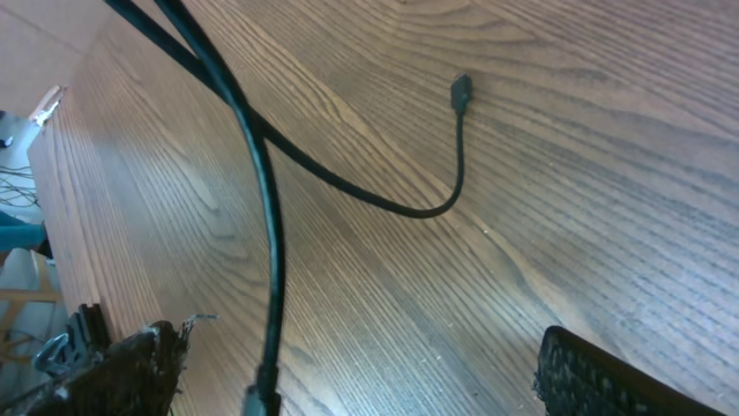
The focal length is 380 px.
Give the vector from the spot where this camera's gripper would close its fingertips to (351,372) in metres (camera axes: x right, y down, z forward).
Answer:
(-0.010, 0.085, 0.174)

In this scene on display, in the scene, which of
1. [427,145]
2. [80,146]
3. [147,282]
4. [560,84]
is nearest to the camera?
[560,84]

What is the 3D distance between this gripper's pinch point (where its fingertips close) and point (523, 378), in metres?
0.168

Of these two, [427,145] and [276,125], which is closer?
[427,145]

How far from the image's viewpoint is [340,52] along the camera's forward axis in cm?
34.6

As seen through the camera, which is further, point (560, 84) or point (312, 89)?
point (312, 89)

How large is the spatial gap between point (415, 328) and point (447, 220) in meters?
0.078

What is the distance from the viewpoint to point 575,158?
0.760 ft

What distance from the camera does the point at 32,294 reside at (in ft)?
5.779

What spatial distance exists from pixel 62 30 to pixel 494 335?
75.5cm

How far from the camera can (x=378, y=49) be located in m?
0.326

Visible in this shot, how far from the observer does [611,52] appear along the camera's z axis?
0.236 m

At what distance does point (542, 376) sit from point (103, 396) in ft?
0.314

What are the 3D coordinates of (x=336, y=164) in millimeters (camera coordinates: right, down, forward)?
(-25, -35, 319)

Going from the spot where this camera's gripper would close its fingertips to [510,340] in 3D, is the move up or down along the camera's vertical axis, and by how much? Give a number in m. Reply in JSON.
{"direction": "down", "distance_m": 0.046}

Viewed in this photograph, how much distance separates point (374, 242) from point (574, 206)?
0.136m

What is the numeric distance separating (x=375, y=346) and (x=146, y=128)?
41.0 centimetres

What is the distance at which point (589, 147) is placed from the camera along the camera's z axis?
0.230 m

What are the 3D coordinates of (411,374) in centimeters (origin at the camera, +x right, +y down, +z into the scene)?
(3.0, 11.2, 24.9)

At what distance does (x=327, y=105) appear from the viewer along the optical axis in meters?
0.338

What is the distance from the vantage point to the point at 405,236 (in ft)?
0.897

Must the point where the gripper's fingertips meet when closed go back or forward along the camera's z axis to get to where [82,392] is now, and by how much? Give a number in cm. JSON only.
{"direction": "back", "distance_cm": 3.4}

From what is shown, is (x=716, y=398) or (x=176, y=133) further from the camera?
(x=176, y=133)

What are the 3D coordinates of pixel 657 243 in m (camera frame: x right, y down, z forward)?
(0.159, 0.020, 0.203)

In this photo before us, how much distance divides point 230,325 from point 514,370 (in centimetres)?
23.8

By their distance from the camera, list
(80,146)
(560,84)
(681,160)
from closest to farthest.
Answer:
(681,160) < (560,84) < (80,146)

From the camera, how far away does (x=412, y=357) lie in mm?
251
